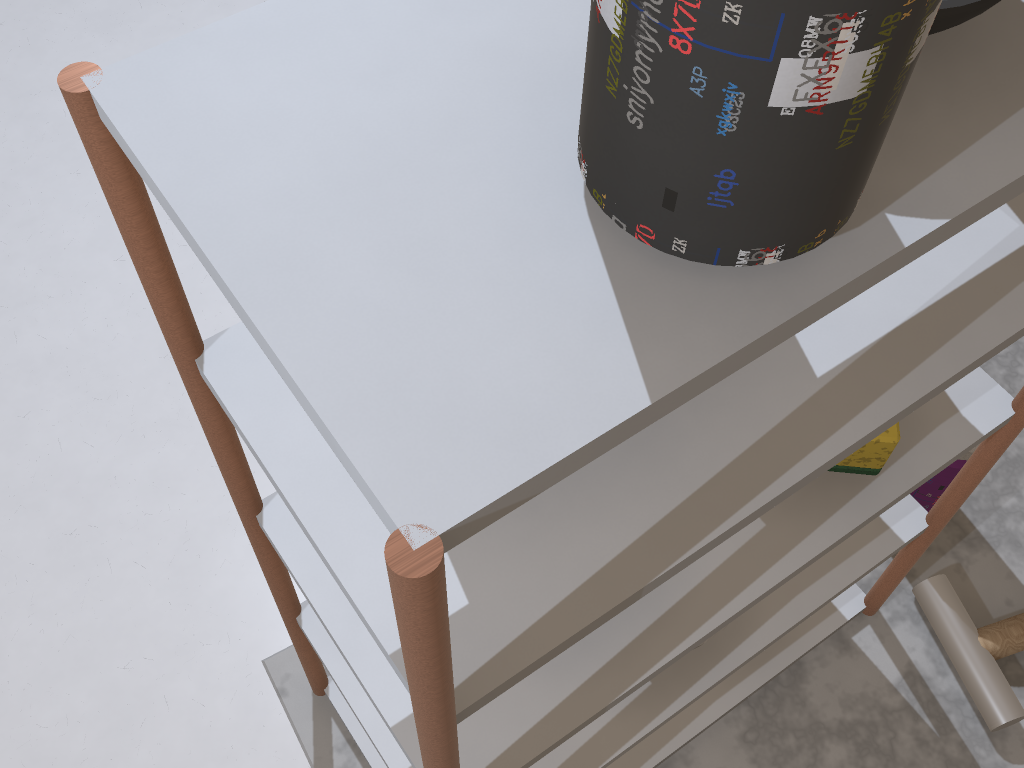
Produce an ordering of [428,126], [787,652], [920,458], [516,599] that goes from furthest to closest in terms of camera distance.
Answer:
1. [787,652]
2. [920,458]
3. [516,599]
4. [428,126]

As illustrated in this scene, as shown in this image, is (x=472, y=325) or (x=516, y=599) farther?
(x=516, y=599)

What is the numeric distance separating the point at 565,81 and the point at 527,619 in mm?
177

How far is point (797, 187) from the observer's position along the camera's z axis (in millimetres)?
258

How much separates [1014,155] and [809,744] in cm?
56.8

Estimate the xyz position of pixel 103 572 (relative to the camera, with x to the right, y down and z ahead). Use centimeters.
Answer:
(-58.0, 26.7, 158.5)

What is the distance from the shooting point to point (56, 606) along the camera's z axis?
1556 millimetres

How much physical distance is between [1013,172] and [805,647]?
56.1 centimetres

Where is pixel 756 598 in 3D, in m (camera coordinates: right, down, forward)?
(0.117, 0.102, 0.533)

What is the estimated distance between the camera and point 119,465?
1678 mm

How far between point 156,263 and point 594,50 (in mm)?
191

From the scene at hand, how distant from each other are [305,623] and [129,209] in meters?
0.364

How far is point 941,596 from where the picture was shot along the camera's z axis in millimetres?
813

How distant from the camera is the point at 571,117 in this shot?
317mm

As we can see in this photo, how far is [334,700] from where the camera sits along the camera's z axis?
77.9cm

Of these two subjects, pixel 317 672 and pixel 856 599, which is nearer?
pixel 317 672

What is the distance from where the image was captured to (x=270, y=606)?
156.3cm

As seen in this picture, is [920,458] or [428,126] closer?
[428,126]

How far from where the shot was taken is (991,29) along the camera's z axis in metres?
0.341

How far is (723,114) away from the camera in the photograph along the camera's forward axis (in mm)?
240

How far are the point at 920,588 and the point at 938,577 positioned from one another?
1.5cm

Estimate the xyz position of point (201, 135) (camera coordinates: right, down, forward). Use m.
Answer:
(-0.086, -0.069, 0.310)

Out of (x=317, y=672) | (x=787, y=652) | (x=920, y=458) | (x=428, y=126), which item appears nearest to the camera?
(x=428, y=126)
